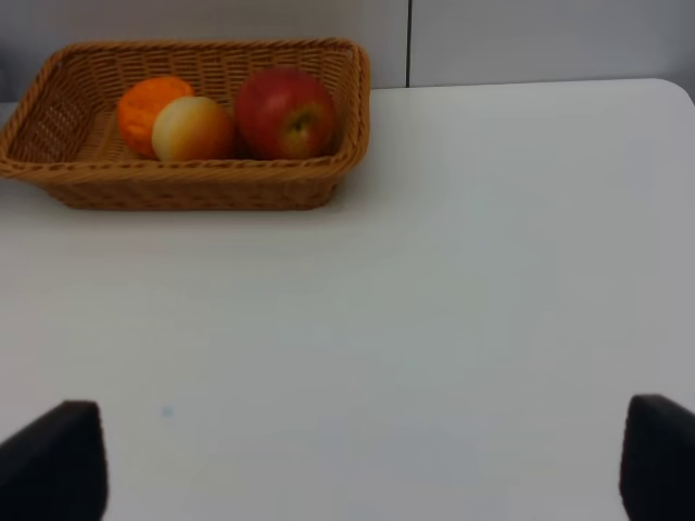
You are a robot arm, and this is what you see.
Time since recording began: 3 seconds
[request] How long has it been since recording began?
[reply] 3 seconds
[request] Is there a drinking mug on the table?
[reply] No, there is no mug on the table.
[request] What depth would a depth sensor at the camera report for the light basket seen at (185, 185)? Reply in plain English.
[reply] Looking through the camera, the light basket seen at (185, 185) is about 512 millimeters away.
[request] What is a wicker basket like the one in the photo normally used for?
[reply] Holding or carrying things
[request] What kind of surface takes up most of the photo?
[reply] It is a smooth white tabletop.
